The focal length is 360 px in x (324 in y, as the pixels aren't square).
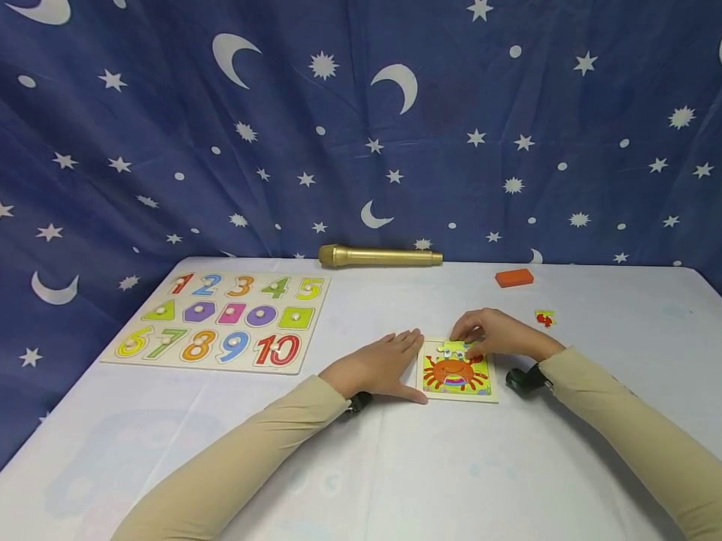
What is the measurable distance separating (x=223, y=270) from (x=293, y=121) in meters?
0.35

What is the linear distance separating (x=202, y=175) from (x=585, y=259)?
2.338ft

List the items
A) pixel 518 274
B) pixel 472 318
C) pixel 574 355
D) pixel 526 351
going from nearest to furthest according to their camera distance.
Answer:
pixel 574 355, pixel 526 351, pixel 472 318, pixel 518 274

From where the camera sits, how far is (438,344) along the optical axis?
0.54 metres

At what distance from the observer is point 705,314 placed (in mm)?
546

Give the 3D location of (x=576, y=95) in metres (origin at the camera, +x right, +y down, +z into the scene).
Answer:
(0.286, -0.257, 0.451)

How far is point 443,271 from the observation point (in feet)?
2.20

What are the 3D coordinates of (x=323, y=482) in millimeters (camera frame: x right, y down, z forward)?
(-40, 264, 408)

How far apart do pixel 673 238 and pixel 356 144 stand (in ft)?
1.96

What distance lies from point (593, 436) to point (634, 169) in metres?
0.44

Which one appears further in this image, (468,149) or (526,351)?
(468,149)

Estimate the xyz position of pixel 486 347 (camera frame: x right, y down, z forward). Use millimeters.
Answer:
(175, 120, 486)

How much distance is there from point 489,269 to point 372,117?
1.191 feet

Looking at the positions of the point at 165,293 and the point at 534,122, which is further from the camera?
the point at 165,293

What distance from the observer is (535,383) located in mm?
462

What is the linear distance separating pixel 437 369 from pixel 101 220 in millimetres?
573

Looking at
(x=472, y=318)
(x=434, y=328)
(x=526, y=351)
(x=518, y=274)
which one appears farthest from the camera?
(x=518, y=274)

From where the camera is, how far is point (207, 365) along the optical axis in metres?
0.54

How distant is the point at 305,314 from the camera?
60.2 centimetres

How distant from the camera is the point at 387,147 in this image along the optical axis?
53.8 centimetres

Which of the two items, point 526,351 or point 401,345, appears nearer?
point 526,351

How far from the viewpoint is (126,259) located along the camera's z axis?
654 millimetres

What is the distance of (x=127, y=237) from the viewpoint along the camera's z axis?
648 mm
